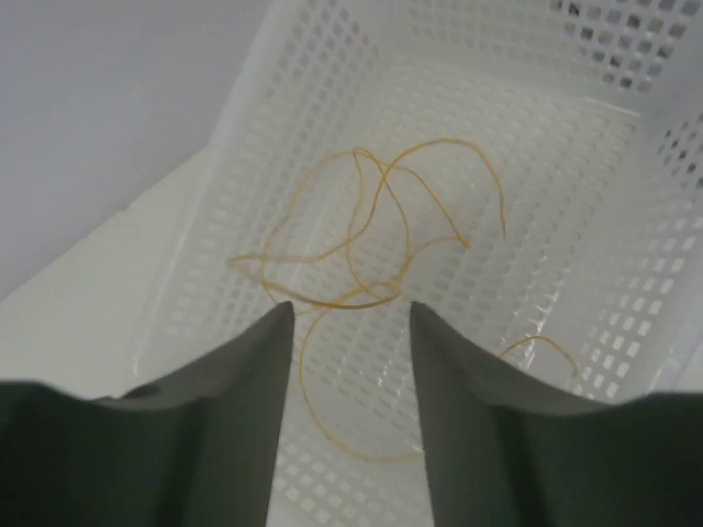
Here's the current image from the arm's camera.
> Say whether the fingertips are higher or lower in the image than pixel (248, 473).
In the image, the fingertips appear higher than pixel (248, 473).
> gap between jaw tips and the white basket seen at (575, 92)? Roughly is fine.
Around 25cm, I'd say.
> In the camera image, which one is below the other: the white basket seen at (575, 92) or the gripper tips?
The gripper tips appear below the white basket seen at (575, 92) in the camera image.
